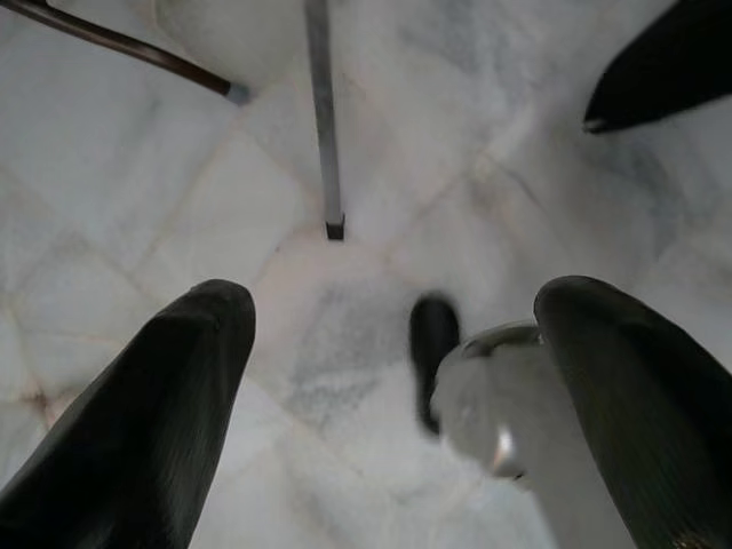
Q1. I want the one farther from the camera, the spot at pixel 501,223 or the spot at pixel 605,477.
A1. The spot at pixel 501,223.

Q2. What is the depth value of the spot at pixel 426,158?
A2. 0.630 metres.

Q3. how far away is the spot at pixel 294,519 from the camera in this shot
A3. 0.652 metres.

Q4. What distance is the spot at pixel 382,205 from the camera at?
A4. 0.632 metres.

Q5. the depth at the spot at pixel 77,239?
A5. 0.650 metres.

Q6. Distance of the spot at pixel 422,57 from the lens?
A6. 0.627 metres.

